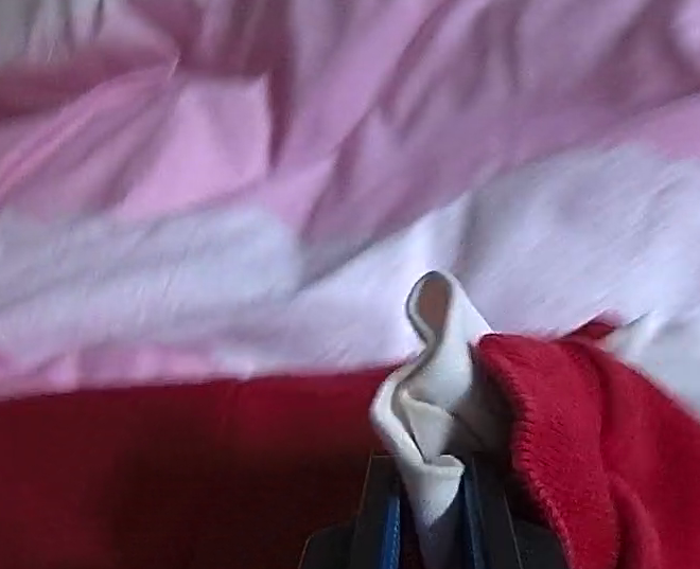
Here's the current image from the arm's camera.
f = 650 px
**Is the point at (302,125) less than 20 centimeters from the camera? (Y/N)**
N

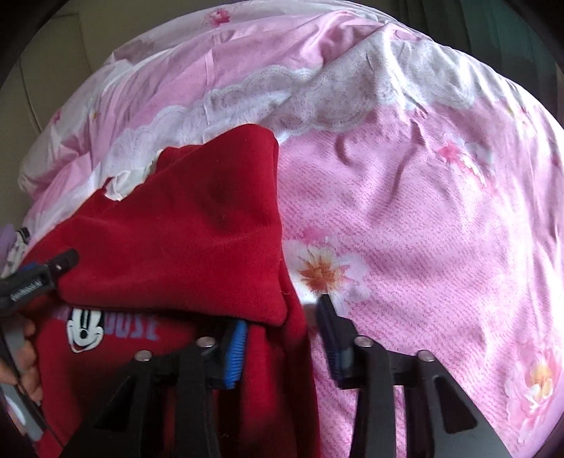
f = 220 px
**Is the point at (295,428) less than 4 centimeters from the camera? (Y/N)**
N

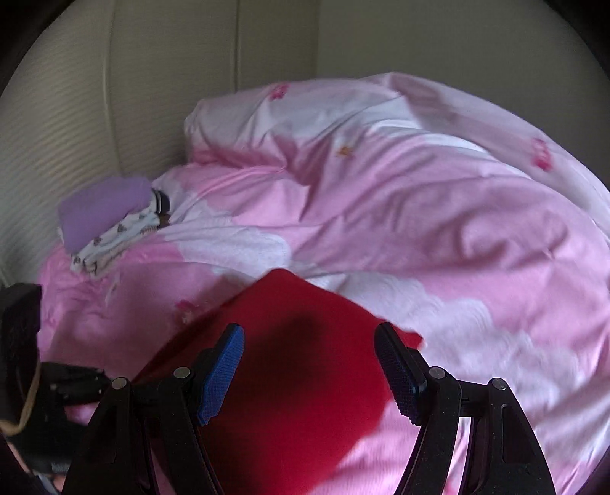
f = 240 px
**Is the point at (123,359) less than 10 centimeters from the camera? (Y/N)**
N

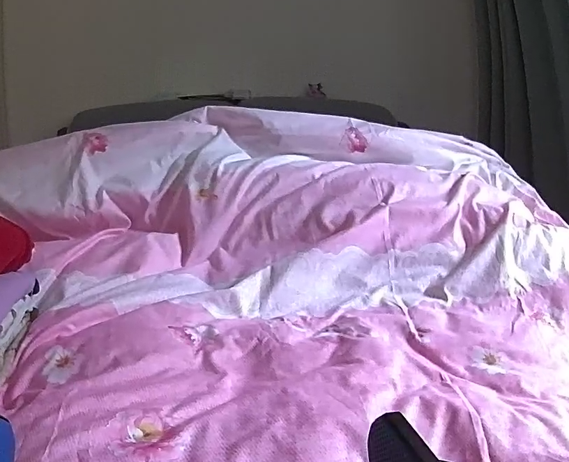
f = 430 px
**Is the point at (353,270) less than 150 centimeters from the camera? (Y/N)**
Y

